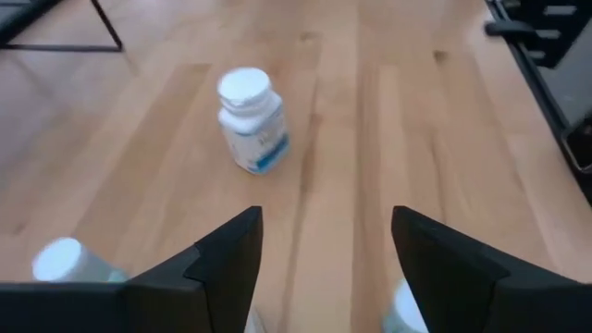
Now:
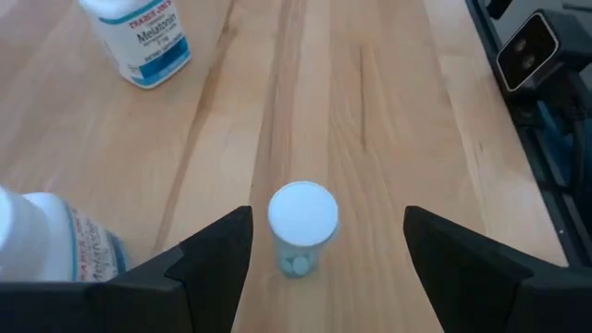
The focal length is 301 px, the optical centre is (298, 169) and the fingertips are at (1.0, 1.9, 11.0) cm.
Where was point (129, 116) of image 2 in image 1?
[247, 196]
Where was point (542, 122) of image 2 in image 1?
out of view
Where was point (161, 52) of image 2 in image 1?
[273, 148]
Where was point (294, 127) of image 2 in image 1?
[382, 206]
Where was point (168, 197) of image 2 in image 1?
[287, 270]
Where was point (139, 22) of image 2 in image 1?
[261, 131]
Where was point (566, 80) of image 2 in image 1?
out of view
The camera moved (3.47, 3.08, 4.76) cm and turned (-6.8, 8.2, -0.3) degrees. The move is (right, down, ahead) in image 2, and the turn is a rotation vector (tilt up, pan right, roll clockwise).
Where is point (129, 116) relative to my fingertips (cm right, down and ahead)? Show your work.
In image 1: (247, 196)
Lens distortion: small
Without the rotation = (247, 196) rotated by (6.8, -8.2, 0.3) degrees = (201, 160)
Shift in x = 201 - 129 = 72 px
Pixels from centre = 201 - 298 = -97 px
Depth = (focal length · move right - pixels from centre · move ahead) / shift = (301 · 3.47 - (-97) · 4.76) / 72 = (1044.47 - (-461.72)) / 72 = 1506.19 / 72 = 20.9 cm
Right of the camera = (x - centre x) · depth / focal length = (129 - 298) · 20.9 / 301 = -11.7 cm
Down from the camera = (y - centre y) · depth / focal length = (116 - 169) · 20.9 / 301 = -3.7 cm
From the fingertips = (right, down, depth) - fingertips = (-11.7, -3.7, 20.9) - (1.0, 1.9, 11.0) = (-12.7, -5.6, 9.9) cm
Between the fingers? no
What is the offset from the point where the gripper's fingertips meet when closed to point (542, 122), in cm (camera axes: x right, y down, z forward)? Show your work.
In image 1: out of view, so can't triangulate
Depth by eye ≈ 20.7 cm
Right of the camera ≈ 17.1 cm
Down from the camera ≈ -3.3 cm
From the fingertips = (right, down, depth) - fingertips = (17.1, -3.3, 20.7) - (1.0, 1.9, 11.0) = (16.1, -5.2, 9.7) cm
Between the fingers? no
